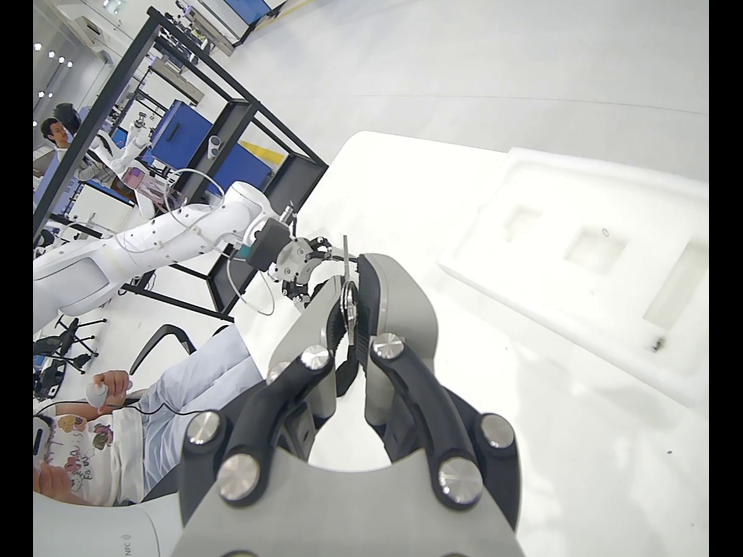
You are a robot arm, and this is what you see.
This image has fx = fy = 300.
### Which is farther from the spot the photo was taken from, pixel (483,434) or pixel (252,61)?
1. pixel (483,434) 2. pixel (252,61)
2

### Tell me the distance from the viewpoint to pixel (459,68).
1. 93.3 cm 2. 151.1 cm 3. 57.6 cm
2

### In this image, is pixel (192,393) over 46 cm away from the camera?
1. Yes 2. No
1

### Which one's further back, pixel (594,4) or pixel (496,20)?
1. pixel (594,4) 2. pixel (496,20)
2

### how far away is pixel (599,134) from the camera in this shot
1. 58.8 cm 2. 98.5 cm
2

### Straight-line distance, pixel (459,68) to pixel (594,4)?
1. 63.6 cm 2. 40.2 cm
1

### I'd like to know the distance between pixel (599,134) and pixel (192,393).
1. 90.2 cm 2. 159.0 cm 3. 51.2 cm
2

